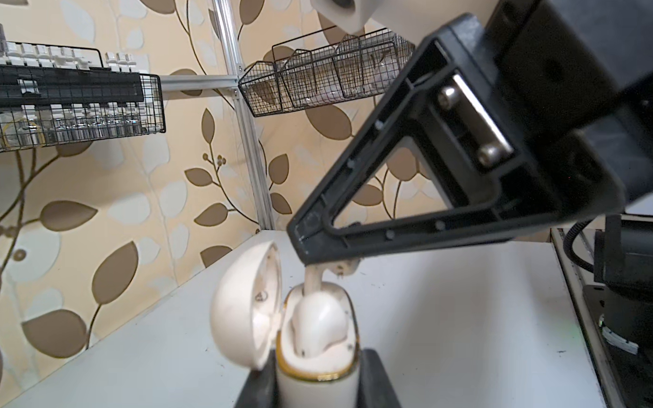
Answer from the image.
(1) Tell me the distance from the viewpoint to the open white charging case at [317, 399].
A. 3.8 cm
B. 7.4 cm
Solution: B
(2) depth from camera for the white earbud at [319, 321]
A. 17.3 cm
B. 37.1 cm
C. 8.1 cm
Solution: C
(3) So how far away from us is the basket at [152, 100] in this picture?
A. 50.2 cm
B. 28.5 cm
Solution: A
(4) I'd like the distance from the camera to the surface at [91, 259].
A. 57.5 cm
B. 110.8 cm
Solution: A
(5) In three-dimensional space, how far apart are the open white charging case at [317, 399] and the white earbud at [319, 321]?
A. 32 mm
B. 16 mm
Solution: B
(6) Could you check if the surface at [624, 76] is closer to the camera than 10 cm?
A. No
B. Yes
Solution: B
